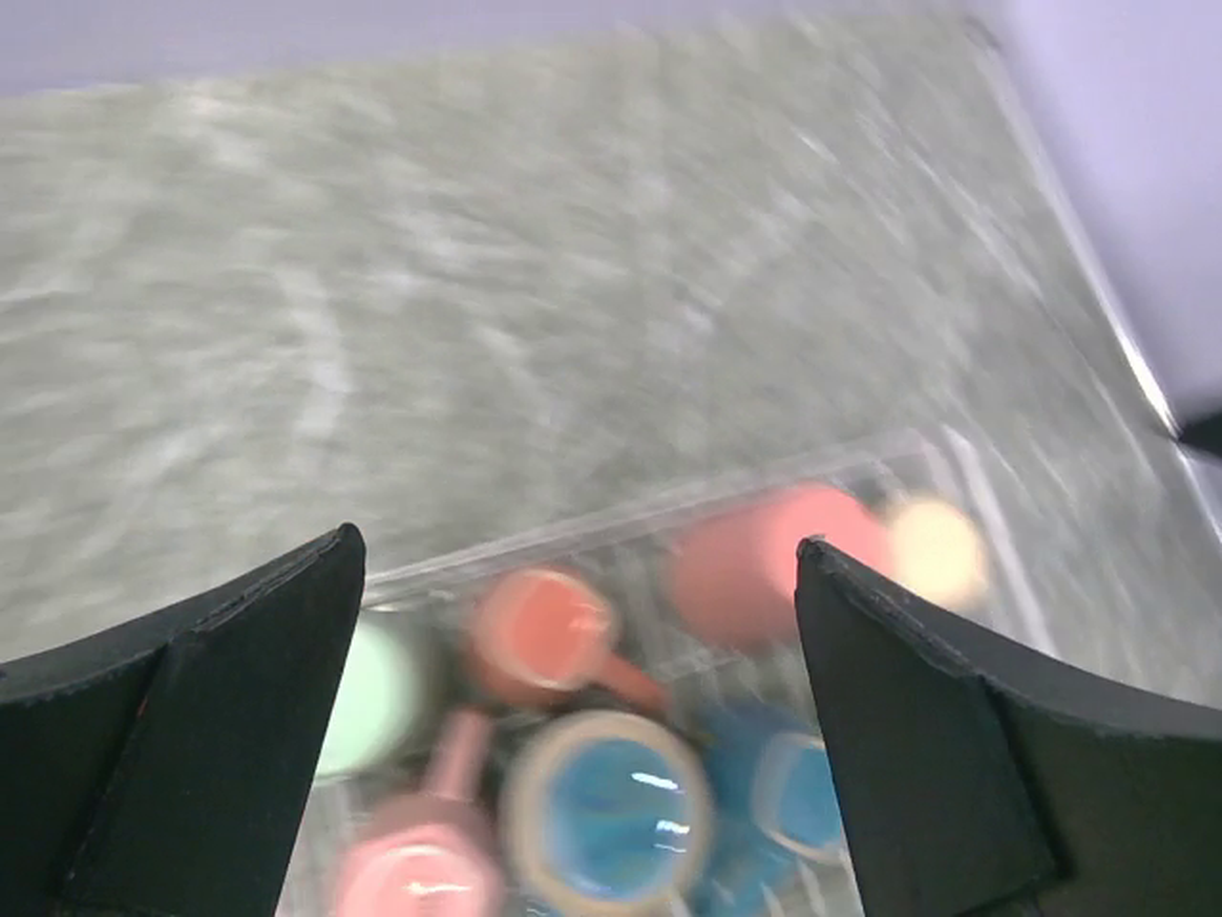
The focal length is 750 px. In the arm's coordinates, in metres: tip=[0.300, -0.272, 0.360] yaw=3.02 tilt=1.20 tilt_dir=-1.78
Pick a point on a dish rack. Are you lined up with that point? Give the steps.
Dish rack: at (613, 549)
Where the gripper would land if it went straight down: (502, 634)
Offset right in the picture ≈ 0.082 m
Offset up in the picture ≈ 0.070 m
Picture right, in the arm's axes = (cos(yaw), sin(yaw)) = (cos(3.02), sin(3.02)) = (-0.993, 0.121)
Picture up, in the arm's axes = (-sin(yaw), cos(yaw)) = (-0.121, -0.993)
Move = offset right × picture right + offset up × picture up = 0.082 × (-0.993, 0.121) + 0.070 × (-0.121, -0.993) = (-0.090, -0.060) m
Goal = tip + move = (0.300, -0.272) + (-0.090, -0.060) = (0.210, -0.332) m
Length of the move = √((-0.090)² + (-0.060)²) = 0.108 m
Lined up (within 0.02 m)? 0.108 ≥ 0.02, so no
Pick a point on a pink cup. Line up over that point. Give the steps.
Pink cup: at (422, 860)
Where the gripper would land if it went straight down: (502, 634)
Offset right in the picture ≈ -0.027 m
Offset up in the picture ≈ -0.091 m
Picture right, in the arm's axes = (cos(yaw), sin(yaw)) = (cos(3.02), sin(3.02)) = (-0.993, 0.121)
Picture up, in the arm's axes = (-sin(yaw), cos(yaw)) = (-0.121, -0.993)
Move = offset right × picture right + offset up × picture up = -0.027 × (-0.993, 0.121) + (-0.091) × (-0.121, -0.993) = (0.038, 0.087) m
Goal = tip + move = (0.300, -0.272) + (0.038, 0.087) = (0.338, -0.185) m
Length of the move = √(0.038² + 0.087²) = 0.095 m
Lined up to begin with (within 0.02 m)? 0.095 ≥ 0.02, so no
